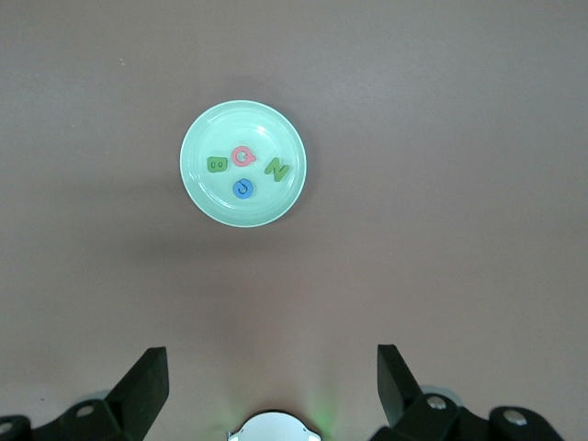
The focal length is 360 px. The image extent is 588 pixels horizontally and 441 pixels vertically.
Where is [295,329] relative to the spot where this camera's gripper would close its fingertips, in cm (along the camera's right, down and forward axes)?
(1.0, 14.0, 49.7)

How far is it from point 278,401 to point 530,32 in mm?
771

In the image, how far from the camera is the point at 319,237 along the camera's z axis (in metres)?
0.615

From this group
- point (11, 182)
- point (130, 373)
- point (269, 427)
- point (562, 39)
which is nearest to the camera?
point (130, 373)

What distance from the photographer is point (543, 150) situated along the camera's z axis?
0.576m

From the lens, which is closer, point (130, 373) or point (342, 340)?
point (130, 373)

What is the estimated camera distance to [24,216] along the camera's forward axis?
1.982ft

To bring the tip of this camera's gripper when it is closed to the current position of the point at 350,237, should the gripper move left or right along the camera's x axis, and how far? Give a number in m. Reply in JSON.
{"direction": "right", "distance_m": 0.105}

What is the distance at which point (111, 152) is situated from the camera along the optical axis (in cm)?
57.7

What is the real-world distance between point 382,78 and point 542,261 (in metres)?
0.430

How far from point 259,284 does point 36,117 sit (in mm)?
453

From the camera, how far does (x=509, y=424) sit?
9.2cm

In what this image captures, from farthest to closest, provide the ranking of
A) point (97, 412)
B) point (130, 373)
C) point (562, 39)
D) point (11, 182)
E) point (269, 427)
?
point (269, 427) > point (11, 182) > point (562, 39) > point (130, 373) > point (97, 412)

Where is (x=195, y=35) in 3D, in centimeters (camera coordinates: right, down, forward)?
(-15.2, -28.1, 53.2)

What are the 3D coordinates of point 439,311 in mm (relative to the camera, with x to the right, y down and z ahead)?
(265, 166, 652)

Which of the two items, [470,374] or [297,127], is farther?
[470,374]

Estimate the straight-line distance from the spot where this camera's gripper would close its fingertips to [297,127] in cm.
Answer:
45.6

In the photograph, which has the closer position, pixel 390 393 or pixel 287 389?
pixel 390 393

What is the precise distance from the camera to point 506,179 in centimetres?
58.9

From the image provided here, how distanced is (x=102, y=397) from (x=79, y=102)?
0.557 meters

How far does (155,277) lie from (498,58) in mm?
669

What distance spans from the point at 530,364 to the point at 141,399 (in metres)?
0.785

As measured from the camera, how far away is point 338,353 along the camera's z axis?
26.55 inches

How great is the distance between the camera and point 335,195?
59.6 centimetres

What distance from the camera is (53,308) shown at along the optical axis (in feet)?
2.128

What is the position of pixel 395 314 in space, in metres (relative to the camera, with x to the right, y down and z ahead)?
(0.183, 0.171, 0.654)

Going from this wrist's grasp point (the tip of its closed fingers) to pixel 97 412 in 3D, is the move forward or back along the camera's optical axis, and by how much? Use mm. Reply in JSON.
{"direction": "back", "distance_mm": 62}
